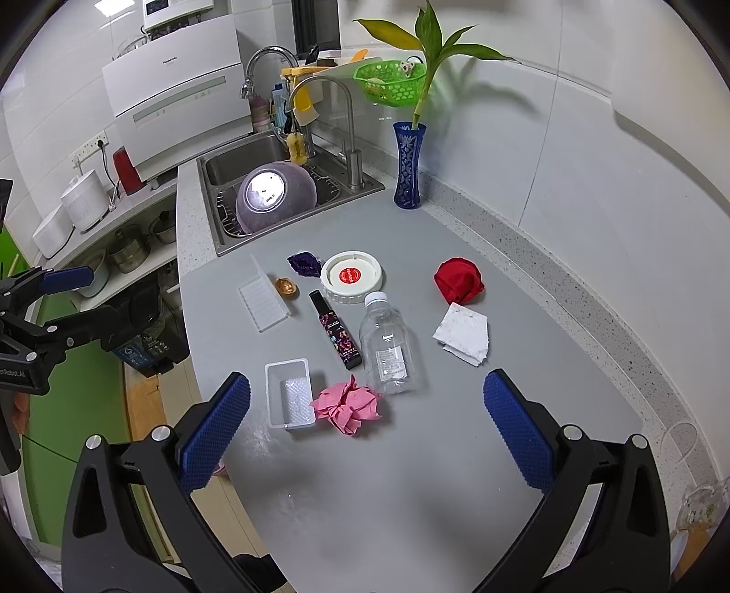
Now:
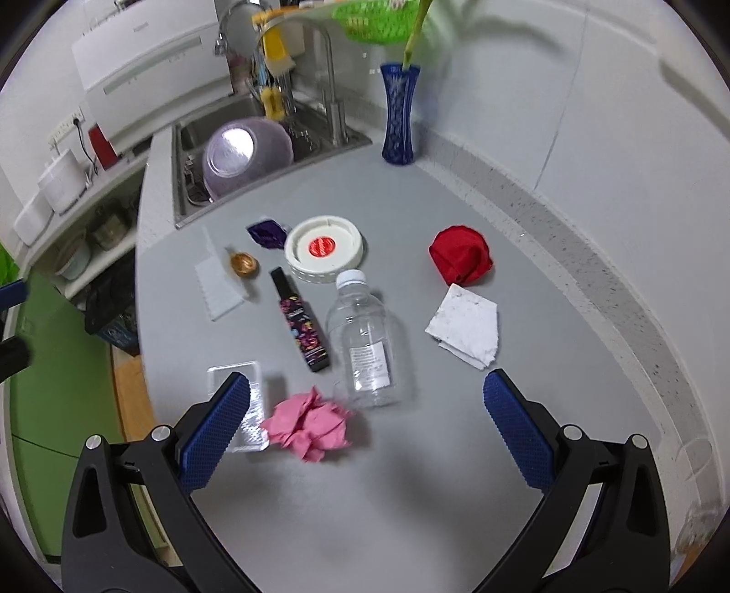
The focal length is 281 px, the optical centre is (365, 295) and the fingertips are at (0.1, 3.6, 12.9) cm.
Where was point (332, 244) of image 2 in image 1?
[358, 273]
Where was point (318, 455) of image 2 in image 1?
[356, 425]
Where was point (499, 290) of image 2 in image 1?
[489, 307]
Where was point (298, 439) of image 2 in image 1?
[342, 411]
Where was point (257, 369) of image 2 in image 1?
[305, 364]
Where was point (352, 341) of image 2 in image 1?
[377, 346]
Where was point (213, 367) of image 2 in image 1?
[268, 364]
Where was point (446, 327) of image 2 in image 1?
[448, 334]
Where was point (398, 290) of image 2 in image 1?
[411, 308]
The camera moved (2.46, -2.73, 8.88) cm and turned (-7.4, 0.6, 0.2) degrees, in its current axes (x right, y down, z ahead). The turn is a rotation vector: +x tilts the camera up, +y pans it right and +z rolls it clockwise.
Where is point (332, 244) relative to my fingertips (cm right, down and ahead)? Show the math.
In image 1: (358, 273)
Lens distortion: small
With the camera's turn undone = (358, 273) rotated by (7.4, -0.6, -0.2) degrees = (355, 236)
Disparity in x = 355 - 332 = 23 px
Pixels from centre = 355 - 365 = -10 px
Depth = (focal length × move right - pixels from centre × move ahead) / disparity = (281 × 2.46 - (-10) × 8.88) / 23 = (691.26 - (-88.8)) / 23 = 780.06 / 23 = 33.9 cm
Right of the camera = (x - centre x) × depth / focal length = (332 - 365) × 33.9 / 281 = -4.0 cm
Down from the camera = (y - centre y) × depth / focal length = (244 - 295) × 33.9 / 281 = -6.2 cm
Offset = (right, down, depth) - fingertips = (-4.0, -6.2, 33.9) - (0.1, 3.6, 12.9) = (-4.1, -9.8, 21.0) cm
Would closing now pinch that exact spot? no
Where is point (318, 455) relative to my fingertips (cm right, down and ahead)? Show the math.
In image 1: (356, 425)
Lens distortion: too large to triangulate
Estimated depth ≈ 19.0 cm
Right of the camera ≈ -3.6 cm
Down from the camera ≈ 12.4 cm
Offset = (right, down, depth) - fingertips = (-3.6, 12.4, 19.0) - (0.1, 3.6, 12.9) = (-3.7, 8.8, 6.1) cm
Would closing now pinch that exact spot? no
